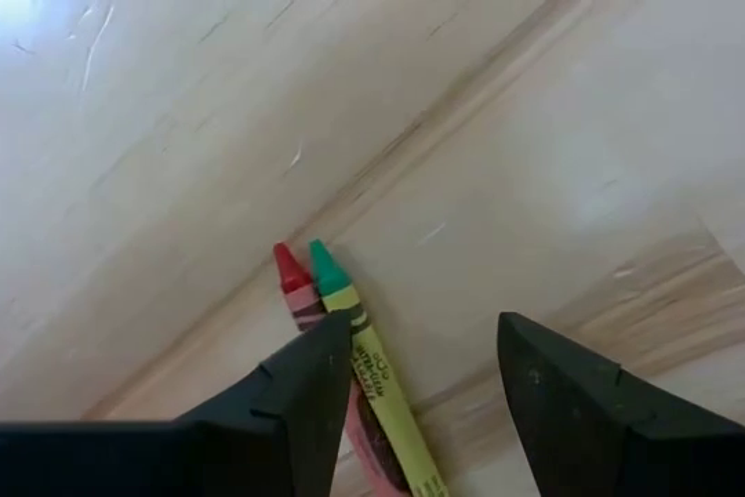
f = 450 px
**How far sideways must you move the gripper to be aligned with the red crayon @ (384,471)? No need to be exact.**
1cm left

